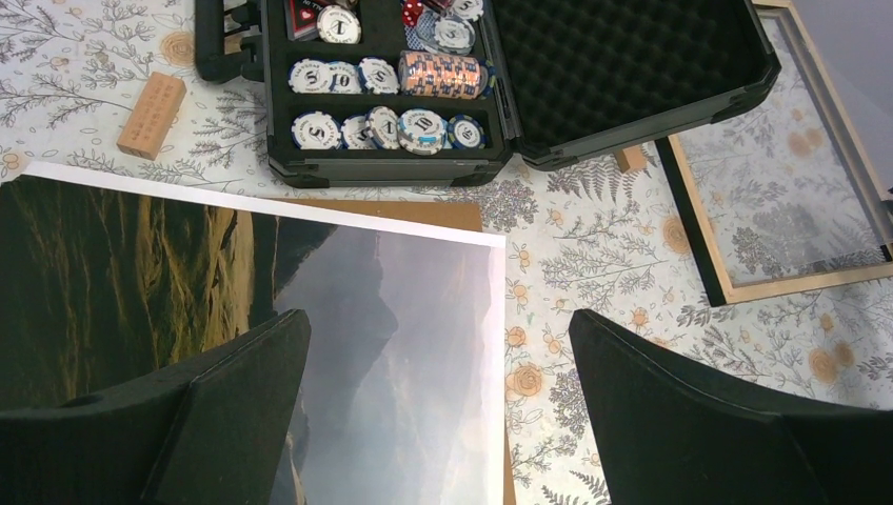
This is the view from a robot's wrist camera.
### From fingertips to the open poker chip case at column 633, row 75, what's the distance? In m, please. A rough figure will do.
0.35

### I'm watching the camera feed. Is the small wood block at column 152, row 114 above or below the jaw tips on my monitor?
Above

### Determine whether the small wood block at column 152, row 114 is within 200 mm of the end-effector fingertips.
No

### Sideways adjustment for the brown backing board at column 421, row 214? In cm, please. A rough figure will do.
2 left

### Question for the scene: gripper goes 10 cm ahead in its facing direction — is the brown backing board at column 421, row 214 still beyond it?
Yes

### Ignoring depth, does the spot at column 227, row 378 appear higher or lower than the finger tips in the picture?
Lower

